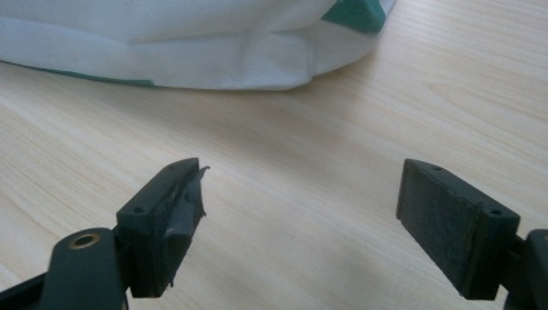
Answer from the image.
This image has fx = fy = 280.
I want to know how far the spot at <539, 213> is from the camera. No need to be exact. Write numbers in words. One hundred thirty-nine millimetres.
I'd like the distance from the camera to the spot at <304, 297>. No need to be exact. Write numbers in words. One hundred twenty-four millimetres.
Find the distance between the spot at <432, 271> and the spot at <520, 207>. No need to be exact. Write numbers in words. Sixty millimetres.
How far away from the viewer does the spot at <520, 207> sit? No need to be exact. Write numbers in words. One hundred forty-one millimetres.
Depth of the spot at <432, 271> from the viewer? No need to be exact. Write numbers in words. One hundred twenty-eight millimetres.
